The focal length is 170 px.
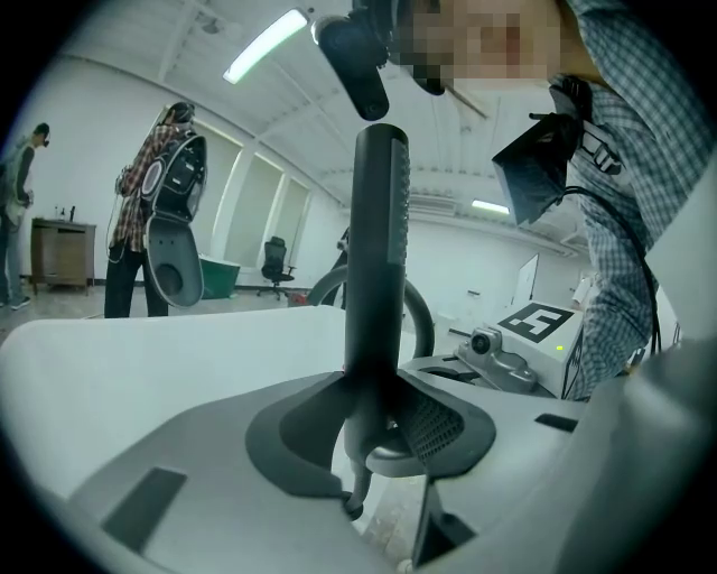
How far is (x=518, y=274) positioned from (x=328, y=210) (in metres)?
5.203

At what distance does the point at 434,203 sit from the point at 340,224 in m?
2.841

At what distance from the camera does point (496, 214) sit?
3180mm

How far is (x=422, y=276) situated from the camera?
4154 mm

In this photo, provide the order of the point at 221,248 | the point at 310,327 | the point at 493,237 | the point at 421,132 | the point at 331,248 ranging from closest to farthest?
the point at 310,327, the point at 421,132, the point at 221,248, the point at 493,237, the point at 331,248

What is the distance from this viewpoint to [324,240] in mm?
4751

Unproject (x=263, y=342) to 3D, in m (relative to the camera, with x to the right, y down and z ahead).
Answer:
(-0.483, 0.281, 0.738)

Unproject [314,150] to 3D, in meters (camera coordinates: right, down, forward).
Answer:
(-0.989, -2.748, 2.857)

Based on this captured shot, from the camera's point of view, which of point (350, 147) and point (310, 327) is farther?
point (350, 147)

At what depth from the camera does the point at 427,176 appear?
8.879 ft

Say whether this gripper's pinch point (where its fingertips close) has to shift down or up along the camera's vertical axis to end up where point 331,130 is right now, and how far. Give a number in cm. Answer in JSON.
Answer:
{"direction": "up", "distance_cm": 264.4}

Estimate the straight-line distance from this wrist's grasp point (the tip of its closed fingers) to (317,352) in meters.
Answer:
1.023

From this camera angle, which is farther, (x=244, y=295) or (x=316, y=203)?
(x=316, y=203)

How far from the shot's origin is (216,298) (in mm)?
2182

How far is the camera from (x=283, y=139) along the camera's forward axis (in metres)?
2.524

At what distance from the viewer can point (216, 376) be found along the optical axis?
1.762 ft

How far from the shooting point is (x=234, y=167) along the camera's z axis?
2.309 m

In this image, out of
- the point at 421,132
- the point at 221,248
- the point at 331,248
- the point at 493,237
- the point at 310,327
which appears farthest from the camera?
the point at 331,248

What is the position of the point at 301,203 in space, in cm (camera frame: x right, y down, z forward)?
(-151.7, -204.4, 386.0)

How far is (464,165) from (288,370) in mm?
3545

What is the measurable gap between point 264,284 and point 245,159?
2.642 meters

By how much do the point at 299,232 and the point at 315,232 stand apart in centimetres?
50.1

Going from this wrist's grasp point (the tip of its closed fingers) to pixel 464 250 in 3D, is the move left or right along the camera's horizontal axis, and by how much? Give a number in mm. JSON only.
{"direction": "right", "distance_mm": 2464}

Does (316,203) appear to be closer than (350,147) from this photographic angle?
No

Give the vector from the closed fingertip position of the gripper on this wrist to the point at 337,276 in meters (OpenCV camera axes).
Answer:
(-0.047, -0.067, 0.153)

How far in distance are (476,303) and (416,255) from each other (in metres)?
1.921

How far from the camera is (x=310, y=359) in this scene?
97.4cm
